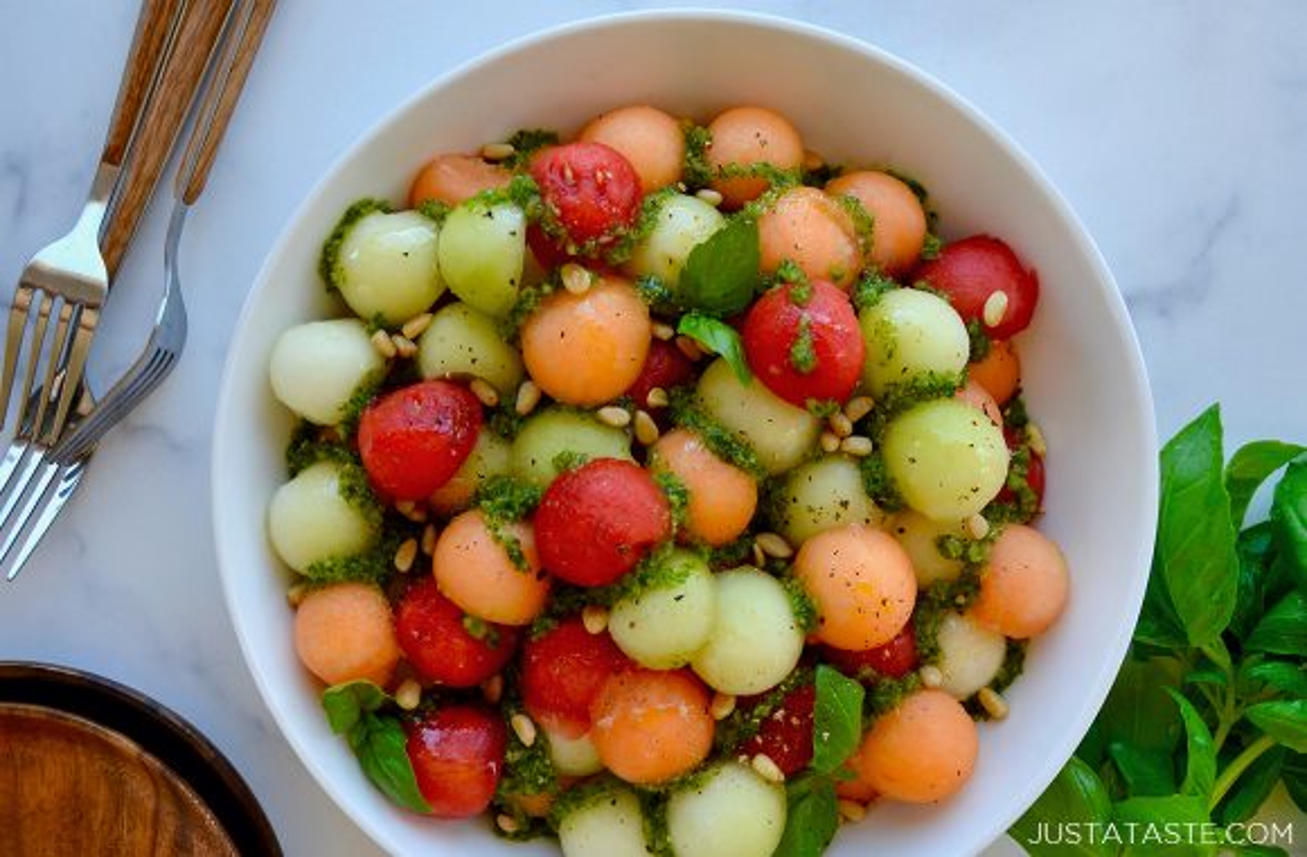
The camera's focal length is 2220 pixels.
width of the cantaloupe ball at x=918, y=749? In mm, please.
About 29 mm.
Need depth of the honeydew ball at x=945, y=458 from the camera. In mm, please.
About 485 mm.
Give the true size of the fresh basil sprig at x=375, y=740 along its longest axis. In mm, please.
About 33 mm.
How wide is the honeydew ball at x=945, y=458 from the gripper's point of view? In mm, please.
About 28 mm.
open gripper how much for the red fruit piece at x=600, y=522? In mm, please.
About 29 mm.
